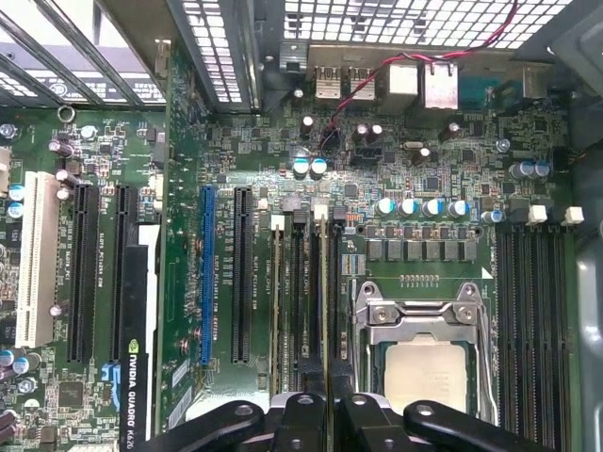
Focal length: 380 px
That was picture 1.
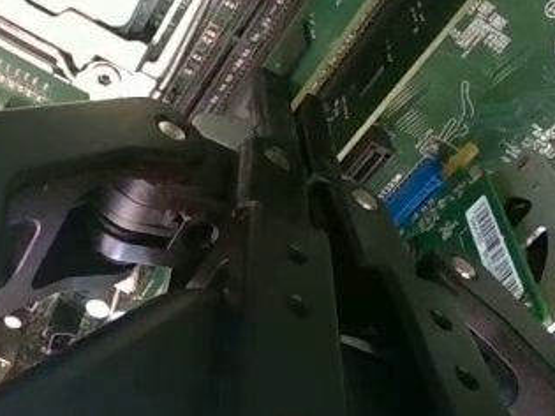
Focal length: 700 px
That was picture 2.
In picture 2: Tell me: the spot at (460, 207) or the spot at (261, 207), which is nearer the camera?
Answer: the spot at (261, 207)
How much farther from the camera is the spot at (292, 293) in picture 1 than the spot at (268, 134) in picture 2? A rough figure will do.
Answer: 6 centimetres
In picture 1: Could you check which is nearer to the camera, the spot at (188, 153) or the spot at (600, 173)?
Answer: the spot at (188, 153)
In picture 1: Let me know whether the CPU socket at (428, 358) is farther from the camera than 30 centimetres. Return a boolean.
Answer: false
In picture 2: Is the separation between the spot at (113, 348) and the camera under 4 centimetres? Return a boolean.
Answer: false
